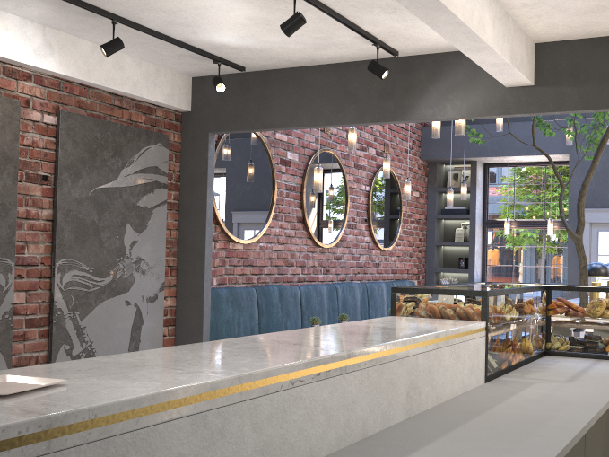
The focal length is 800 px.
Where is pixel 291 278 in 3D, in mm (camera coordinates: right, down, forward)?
(-147, 556, 8801)

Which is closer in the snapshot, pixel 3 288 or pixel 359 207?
pixel 3 288

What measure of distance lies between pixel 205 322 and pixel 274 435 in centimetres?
487

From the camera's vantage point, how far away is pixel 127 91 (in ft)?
20.8

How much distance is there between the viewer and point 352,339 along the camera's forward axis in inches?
113

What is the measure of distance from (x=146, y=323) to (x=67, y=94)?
6.41 ft

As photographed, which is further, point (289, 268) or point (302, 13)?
point (289, 268)

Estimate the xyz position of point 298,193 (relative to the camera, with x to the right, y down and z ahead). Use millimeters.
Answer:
(-69, -393, 8952)

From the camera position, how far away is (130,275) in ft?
21.2

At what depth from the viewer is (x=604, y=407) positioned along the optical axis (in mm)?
3324

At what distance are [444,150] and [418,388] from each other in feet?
30.8

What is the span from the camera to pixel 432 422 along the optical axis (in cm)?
290

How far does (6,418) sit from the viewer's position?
1393 millimetres

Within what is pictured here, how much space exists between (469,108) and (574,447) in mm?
3158

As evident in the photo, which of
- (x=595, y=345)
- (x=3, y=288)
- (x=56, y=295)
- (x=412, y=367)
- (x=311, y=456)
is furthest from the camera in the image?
(x=56, y=295)

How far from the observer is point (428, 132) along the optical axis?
12263mm

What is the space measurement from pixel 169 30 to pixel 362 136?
511 cm

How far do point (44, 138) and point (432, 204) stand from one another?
784 cm

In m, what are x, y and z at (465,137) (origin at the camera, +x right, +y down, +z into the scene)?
(2.20, -1.24, 10.85)

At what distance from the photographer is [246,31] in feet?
18.3

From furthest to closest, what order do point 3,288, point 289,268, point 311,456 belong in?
point 289,268, point 3,288, point 311,456

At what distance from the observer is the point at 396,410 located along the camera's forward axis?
2867mm
